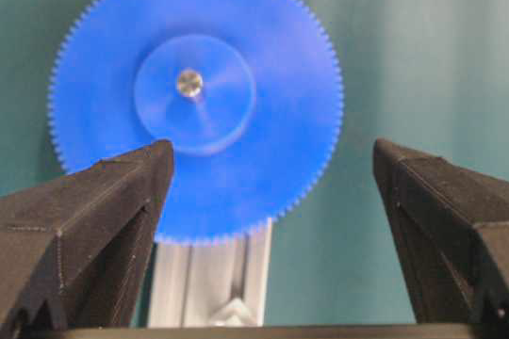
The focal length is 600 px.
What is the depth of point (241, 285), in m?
0.317
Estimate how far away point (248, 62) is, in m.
0.310
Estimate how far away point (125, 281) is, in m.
0.132
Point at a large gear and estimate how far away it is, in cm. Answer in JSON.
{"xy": [195, 56], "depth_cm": 30.3}
